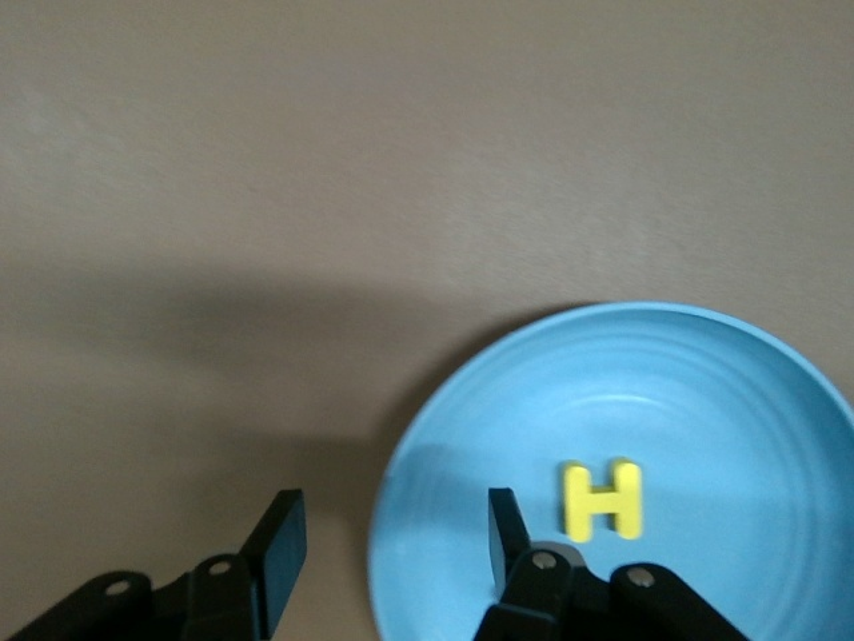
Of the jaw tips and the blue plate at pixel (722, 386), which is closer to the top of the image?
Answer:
the blue plate at pixel (722, 386)
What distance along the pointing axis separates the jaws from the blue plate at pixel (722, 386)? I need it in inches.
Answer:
1.6 in
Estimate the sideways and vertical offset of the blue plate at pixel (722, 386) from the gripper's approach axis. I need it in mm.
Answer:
right 127 mm, up 30 mm
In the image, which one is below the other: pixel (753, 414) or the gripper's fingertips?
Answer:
the gripper's fingertips
